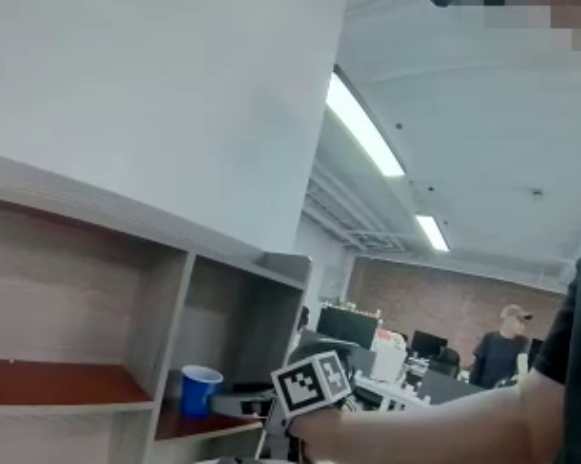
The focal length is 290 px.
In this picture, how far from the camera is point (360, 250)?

513.3 cm

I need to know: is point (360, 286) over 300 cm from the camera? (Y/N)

Y

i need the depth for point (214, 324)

53.4 cm

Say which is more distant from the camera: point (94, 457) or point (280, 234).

point (280, 234)

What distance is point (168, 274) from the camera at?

35.5 cm

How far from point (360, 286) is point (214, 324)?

472.9 cm

